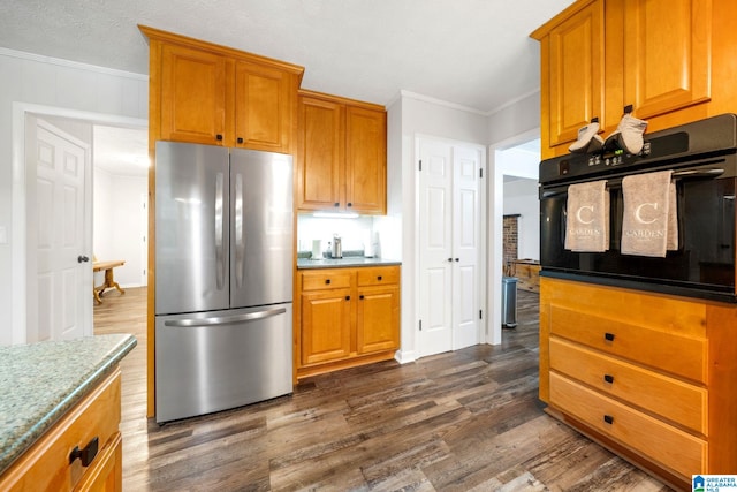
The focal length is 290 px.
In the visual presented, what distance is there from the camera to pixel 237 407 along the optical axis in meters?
2.00

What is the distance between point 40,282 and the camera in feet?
7.79

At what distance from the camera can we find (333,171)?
2.80 metres

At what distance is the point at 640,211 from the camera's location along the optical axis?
1.34 metres

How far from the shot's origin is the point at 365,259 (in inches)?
118

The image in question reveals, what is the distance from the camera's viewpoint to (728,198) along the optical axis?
3.76ft

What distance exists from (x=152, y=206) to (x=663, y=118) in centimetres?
284

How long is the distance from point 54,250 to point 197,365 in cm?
193

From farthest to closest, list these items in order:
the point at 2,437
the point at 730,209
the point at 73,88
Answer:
the point at 73,88 > the point at 730,209 > the point at 2,437

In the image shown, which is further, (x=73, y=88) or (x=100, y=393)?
(x=73, y=88)

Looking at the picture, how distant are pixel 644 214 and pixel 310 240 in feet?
8.53

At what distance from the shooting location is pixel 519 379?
7.73 feet

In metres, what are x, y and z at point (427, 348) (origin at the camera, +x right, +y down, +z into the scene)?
(0.59, 1.02, 2.85)

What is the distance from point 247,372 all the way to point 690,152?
106 inches

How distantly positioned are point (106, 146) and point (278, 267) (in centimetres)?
449

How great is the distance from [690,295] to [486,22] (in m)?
1.84

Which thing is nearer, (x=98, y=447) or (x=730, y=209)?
(x=98, y=447)

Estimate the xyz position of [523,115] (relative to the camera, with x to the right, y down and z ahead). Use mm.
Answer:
(1486, -1248, 2746)

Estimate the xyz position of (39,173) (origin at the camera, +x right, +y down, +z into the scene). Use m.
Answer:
(-2.69, -0.59, 2.34)

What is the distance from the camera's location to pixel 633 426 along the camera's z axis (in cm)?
141

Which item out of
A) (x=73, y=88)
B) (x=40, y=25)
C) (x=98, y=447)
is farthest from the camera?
(x=73, y=88)

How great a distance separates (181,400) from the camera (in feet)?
6.10

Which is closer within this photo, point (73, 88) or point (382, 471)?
point (382, 471)
